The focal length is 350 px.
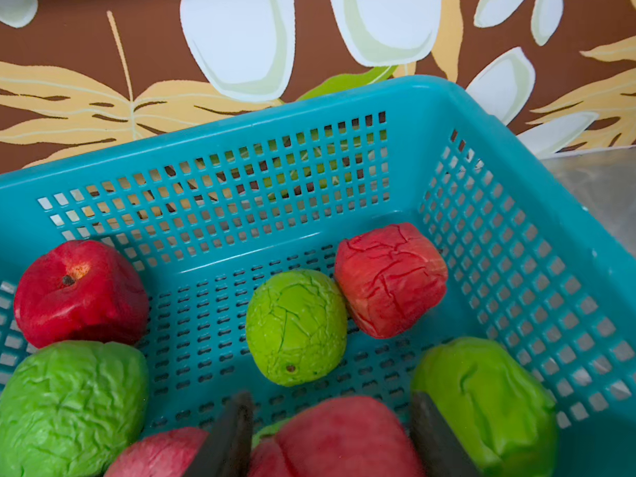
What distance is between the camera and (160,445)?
0.567ft

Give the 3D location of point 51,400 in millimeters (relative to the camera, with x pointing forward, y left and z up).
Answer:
(179, 129, -73)

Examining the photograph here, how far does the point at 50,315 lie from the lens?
0.700 ft

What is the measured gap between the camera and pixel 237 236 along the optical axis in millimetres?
288

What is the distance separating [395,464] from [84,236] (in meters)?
0.261

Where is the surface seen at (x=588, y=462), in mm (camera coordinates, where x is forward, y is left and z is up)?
(171, -130, -99)

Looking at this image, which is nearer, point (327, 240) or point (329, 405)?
point (329, 405)

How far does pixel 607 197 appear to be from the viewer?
0.993 ft

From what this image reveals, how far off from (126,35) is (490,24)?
266 millimetres

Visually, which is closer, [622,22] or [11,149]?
[622,22]

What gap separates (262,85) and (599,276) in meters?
0.247

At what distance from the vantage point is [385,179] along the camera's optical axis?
11.11 inches

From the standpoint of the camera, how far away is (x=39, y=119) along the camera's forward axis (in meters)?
0.283

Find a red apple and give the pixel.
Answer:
[338, 459]

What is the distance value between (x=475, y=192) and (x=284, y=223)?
0.483ft

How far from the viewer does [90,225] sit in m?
0.252

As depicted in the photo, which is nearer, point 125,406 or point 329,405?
point 329,405

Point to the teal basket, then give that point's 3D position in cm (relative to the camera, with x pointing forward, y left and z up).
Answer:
(208, 140), at (23.3, 7.3, 6.2)

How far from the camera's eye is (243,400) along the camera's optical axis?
0.093 meters
